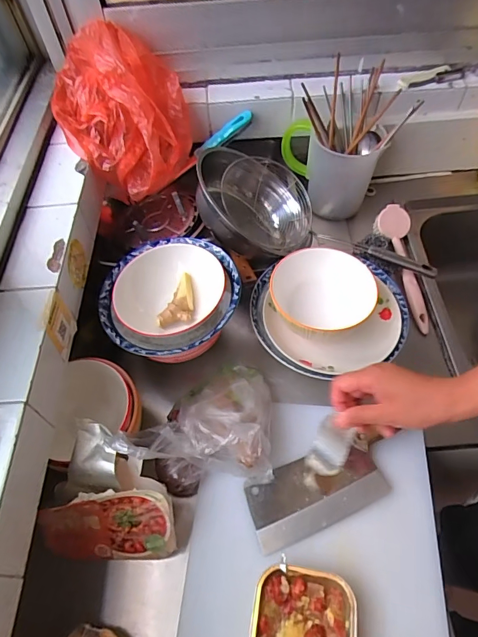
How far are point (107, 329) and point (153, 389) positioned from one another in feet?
0.521

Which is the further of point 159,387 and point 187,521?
point 159,387

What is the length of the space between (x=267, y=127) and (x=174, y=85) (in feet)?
0.592

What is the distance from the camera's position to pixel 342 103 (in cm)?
74.9

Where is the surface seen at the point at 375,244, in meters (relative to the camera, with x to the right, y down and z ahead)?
(0.234, -0.127, 0.719)

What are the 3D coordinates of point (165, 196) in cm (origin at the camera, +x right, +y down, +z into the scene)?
(-14.0, -23.0, 79.0)

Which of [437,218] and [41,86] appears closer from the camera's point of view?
[41,86]

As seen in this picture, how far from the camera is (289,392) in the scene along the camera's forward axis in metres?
0.634

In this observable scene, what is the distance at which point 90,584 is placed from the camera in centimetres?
62.7

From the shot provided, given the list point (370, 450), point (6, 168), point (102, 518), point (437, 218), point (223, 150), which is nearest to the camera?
point (102, 518)

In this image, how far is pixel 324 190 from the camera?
763mm

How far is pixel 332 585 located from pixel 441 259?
756mm

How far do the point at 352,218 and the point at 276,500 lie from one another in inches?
21.81

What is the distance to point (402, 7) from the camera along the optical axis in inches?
27.07

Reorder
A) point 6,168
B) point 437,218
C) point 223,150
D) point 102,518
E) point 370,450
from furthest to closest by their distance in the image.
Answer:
point 437,218
point 223,150
point 6,168
point 370,450
point 102,518

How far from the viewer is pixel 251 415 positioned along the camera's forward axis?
0.563m

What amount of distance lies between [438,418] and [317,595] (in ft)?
0.806

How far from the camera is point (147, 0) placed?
27.73 inches

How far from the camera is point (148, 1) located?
700mm

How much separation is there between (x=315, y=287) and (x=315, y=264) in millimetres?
36

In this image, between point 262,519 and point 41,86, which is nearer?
point 262,519

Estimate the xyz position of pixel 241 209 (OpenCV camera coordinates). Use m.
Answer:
(0.004, -0.198, 0.759)

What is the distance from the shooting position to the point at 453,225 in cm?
87.9
